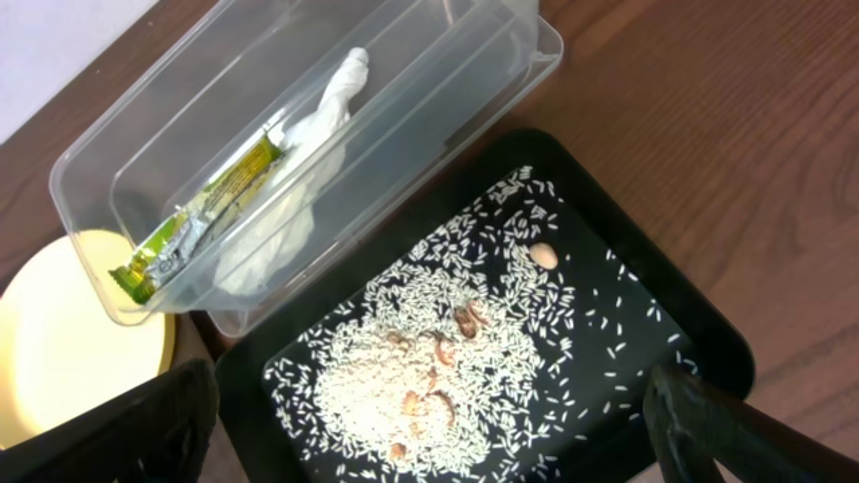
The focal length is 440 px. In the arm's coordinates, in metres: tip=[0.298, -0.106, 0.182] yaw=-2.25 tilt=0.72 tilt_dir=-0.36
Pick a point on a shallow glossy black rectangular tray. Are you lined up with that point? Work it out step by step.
Shallow glossy black rectangular tray: pixel (607, 460)
Going straight down, the gripper lands at: (508, 366)
Error right in the image ≈ 0.054 m
Error up in the image ≈ -0.051 m
Image right, in the arm's axes = (cos(yaw), sin(yaw)) = (cos(-2.25), sin(-2.25)) = (-0.628, -0.778)
Image up, in the arm's axes = (-sin(yaw), cos(yaw)) = (0.778, -0.628)
Move = error right * image right + error up * image up = 0.054 * (-0.628, -0.778) + (-0.051) * (0.778, -0.628) = (-0.074, -0.010) m
New position = tip + move = (0.298, -0.106) + (-0.074, -0.010) = (0.224, -0.116) m
Distance to move = sqrt((-0.074)^2 + (-0.010)^2) = 0.075 m
Lined up (within 0.02 m)? 0.075 >= 0.02, so no
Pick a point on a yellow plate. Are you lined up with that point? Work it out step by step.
Yellow plate: pixel (75, 357)
Going straight down, the gripper lands at: (508, 366)
Error right in the image ≈ -0.352 m
Error up in the image ≈ 0.002 m
Image right, in the arm's axes = (cos(yaw), sin(yaw)) = (cos(-2.25), sin(-2.25)) = (-0.628, -0.778)
Image up, in the arm's axes = (-sin(yaw), cos(yaw)) = (0.778, -0.628)
Move = error right * image right + error up * image up = -0.352 * (-0.628, -0.778) + 0.002 * (0.778, -0.628) = (0.223, 0.273) m
New position = tip + move = (0.298, -0.106) + (0.223, 0.273) = (0.521, 0.167) m
Distance to move = sqrt(0.223^2 + 0.273^2) = 0.353 m
Lined up (within 0.02 m)? 0.353 >= 0.02, so no
